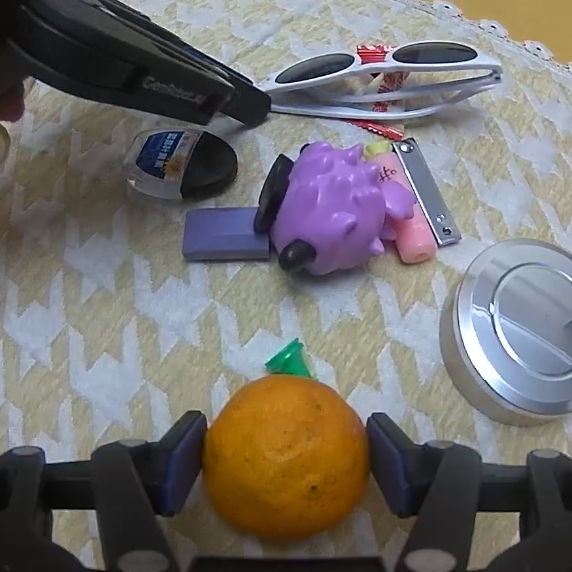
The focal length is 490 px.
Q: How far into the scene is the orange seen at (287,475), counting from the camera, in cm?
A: 11.4
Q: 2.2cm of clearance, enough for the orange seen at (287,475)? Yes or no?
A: no
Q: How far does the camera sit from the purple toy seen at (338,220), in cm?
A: 16.6
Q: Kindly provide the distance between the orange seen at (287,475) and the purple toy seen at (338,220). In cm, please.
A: 8.9
